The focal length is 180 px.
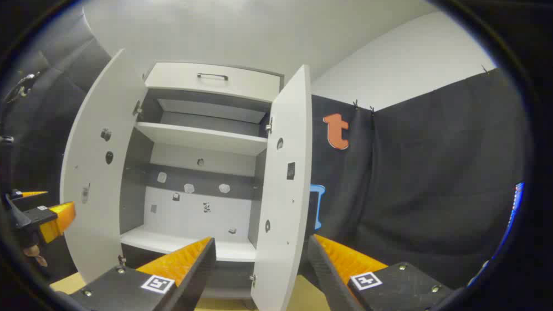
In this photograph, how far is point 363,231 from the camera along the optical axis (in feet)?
3.170

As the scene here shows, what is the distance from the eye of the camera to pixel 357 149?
3.680ft

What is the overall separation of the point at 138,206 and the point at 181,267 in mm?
720

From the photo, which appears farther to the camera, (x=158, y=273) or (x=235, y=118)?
(x=235, y=118)

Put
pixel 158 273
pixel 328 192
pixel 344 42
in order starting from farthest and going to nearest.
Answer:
pixel 344 42
pixel 328 192
pixel 158 273

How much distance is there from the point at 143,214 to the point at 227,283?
0.514m

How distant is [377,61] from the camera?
1422 millimetres

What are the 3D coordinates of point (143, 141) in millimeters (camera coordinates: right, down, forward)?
(-527, -74, 563)

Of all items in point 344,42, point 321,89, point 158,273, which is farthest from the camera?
point 321,89

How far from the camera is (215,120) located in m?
0.795

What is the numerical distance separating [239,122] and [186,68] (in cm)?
39.4

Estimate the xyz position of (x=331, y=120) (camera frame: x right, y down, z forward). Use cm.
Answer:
(37.6, -26.8, 114.2)

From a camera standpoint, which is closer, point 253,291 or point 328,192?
point 253,291

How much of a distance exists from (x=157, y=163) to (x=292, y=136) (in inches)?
24.92

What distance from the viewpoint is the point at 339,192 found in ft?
3.392

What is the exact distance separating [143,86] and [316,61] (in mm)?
2218

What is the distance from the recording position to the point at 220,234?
72.3 centimetres

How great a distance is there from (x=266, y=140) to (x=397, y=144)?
931mm

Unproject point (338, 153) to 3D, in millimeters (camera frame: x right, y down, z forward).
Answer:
(403, -18, 1094)

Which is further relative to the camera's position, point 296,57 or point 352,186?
point 296,57

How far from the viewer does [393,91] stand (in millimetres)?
1206

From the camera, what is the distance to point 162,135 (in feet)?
1.902

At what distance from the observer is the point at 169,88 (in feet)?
1.637
